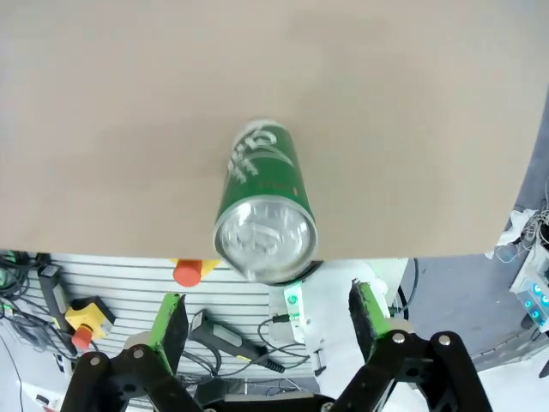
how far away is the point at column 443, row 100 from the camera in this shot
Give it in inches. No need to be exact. It's about 10 inches away.
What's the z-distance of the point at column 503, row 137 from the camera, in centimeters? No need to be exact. Around 26 centimeters.
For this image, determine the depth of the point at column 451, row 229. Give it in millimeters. It's about 320 millimeters away.
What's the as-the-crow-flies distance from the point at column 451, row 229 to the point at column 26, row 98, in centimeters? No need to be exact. Estimated: 48 centimeters.
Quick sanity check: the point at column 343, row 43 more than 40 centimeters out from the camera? no
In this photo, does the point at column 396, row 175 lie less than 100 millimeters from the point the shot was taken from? no
